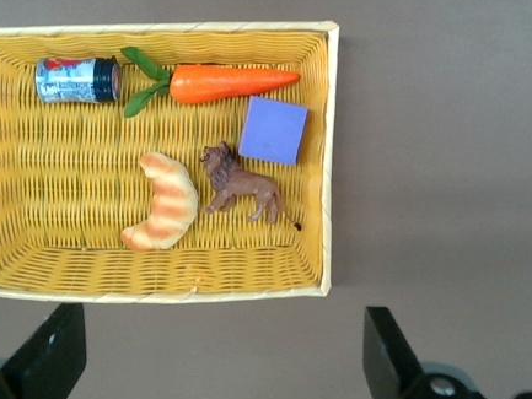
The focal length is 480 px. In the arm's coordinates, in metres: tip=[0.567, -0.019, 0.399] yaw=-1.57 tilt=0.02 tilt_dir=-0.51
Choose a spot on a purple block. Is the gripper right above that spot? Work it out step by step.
Purple block: at (273, 130)
Going straight down, the gripper lands at: (244, 163)
Error right in the image ≈ 0.030 m
Error up in the image ≈ 0.041 m
Image right, in the arm's axes = (cos(yaw), sin(yaw)) = (cos(-1.57), sin(-1.57)) = (0.001, -1.000)
Image up, in the arm's axes = (-sin(yaw), cos(yaw)) = (1.000, 0.001)
Move = error right * image right + error up * image up = 0.030 * (0.001, -1.000) + 0.041 * (1.000, 0.001) = (0.041, -0.030) m
Target = tip + move = (0.567, -0.019) + (0.041, -0.030) = (0.608, -0.049) m
Length of the move = sqrt(0.041^2 + (-0.030)^2) = 0.051 m
Lined up (within 0.02 m)? 0.051 >= 0.02, so no
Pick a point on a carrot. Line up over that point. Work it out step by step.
Carrot: at (193, 84)
Going straight down, the gripper lands at: (244, 163)
Error right in the image ≈ -0.054 m
Error up in the image ≈ 0.091 m
Image right, in the arm's axes = (cos(yaw), sin(yaw)) = (cos(-1.57), sin(-1.57)) = (0.001, -1.000)
Image up, in the arm's axes = (-sin(yaw), cos(yaw)) = (1.000, 0.001)
Move = error right * image right + error up * image up = -0.054 * (0.001, -1.000) + 0.091 * (1.000, 0.001) = (0.091, 0.054) m
Target = tip + move = (0.567, -0.019) + (0.091, 0.054) = (0.658, 0.035) m
Length of the move = sqrt(0.091^2 + 0.054^2) = 0.106 m
Lined up before the move (within 0.02 m)? 0.106 >= 0.02, so no
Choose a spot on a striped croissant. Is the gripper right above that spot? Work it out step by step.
Striped croissant: at (175, 203)
Going straight down, the gripper lands at: (244, 163)
Error right in the image ≈ -0.077 m
Error up in the image ≈ -0.039 m
Image right, in the arm's axes = (cos(yaw), sin(yaw)) = (cos(-1.57), sin(-1.57)) = (0.001, -1.000)
Image up, in the arm's axes = (-sin(yaw), cos(yaw)) = (1.000, 0.001)
Move = error right * image right + error up * image up = -0.077 * (0.001, -1.000) + (-0.039) * (1.000, 0.001) = (-0.039, 0.077) m
Target = tip + move = (0.567, -0.019) + (-0.039, 0.077) = (0.528, 0.058) m
Length of the move = sqrt((-0.039)^2 + 0.077^2) = 0.086 m
Lined up (within 0.02 m)? 0.086 >= 0.02, so no
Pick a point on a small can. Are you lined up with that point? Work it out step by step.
Small can: at (63, 80)
Going straight down, the gripper lands at: (244, 163)
Error right in the image ≈ -0.186 m
Error up in the image ≈ 0.096 m
Image right, in the arm's axes = (cos(yaw), sin(yaw)) = (cos(-1.57), sin(-1.57)) = (0.001, -1.000)
Image up, in the arm's axes = (-sin(yaw), cos(yaw)) = (1.000, 0.001)
Move = error right * image right + error up * image up = -0.186 * (0.001, -1.000) + 0.096 * (1.000, 0.001) = (0.096, 0.186) m
Target = tip + move = (0.567, -0.019) + (0.096, 0.186) = (0.663, 0.167) m
Length of the move = sqrt(0.096^2 + 0.186^2) = 0.209 m
Lined up (within 0.02 m)? 0.209 >= 0.02, so no
